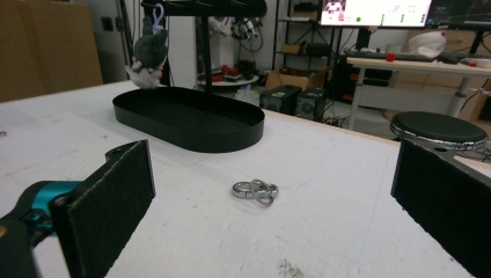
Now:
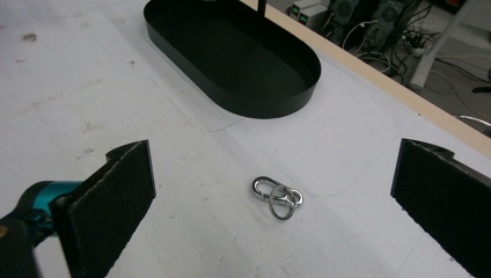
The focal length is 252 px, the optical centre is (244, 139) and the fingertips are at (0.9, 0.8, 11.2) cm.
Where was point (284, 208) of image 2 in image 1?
[265, 199]
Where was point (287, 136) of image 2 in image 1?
[252, 158]
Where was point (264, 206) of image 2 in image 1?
[247, 201]
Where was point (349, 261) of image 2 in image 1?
[330, 221]
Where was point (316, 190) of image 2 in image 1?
[287, 184]
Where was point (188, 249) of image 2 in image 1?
[186, 243]
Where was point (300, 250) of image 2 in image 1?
[288, 223]
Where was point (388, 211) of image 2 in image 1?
[348, 186]
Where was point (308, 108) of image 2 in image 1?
[262, 141]
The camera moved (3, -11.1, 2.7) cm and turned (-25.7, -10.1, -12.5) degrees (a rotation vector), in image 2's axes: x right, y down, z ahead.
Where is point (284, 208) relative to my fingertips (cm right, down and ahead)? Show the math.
In image 1: (265, 199)
Lens distortion: small
With the camera's turn undone = (265, 199) rotated by (25.7, 10.1, 12.5) degrees = (310, 93)
Disparity in y = 93 - 208 = -115 px
Pixels from centre = 93 - 139 = -46 px
Depth = (focal length × move down - pixels from centre × move ahead) / disparity = (252 × (-11.1) - (-46) × 2.7) / (-115) = (-2797.2 - (-124.2)) / (-115) = -2673 / (-115) = 23.2 cm
Right of the camera = (x - centre x) × depth / focal length = (284 - 244) × 23.2 / 252 = 3.7 cm
Down from the camera = (y - centre y) × depth / focal length = (208 - 139) × 23.2 / 252 = 6.4 cm
Offset = (right, down, depth) - fingertips = (3.7, 6.4, 23.2) - (0.9, 0.8, 11.2) = (2.8, 5.6, 12.0) cm
If I closed now, would that point be between the fingertips? no
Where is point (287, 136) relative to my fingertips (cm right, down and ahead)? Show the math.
In image 1: (252, 158)
Lens distortion: small
With the camera's turn undone = (252, 158) rotated by (25.7, 10.1, 12.5) degrees = (308, 47)
Disparity in y = 47 - 136 = -89 px
Pixels from centre = 47 - 139 = -92 px
Depth = (focal length × move down - pixels from centre × move ahead) / disparity = (252 × (-11.1) - (-92) × 2.7) / (-89) = (-2797.2 - (-248.4)) / (-89) = -2548.8 / (-89) = 28.6 cm
Right of the camera = (x - centre x) × depth / focal length = (287 - 244) × 28.6 / 252 = 4.9 cm
Down from the camera = (y - centre y) × depth / focal length = (136 - 139) × 28.6 / 252 = -0.3 cm
Offset = (right, down, depth) - fingertips = (4.9, -0.3, 28.6) - (0.9, 0.8, 11.2) = (4.0, -1.1, 17.4) cm
If I closed now, would that point be between the fingertips? no
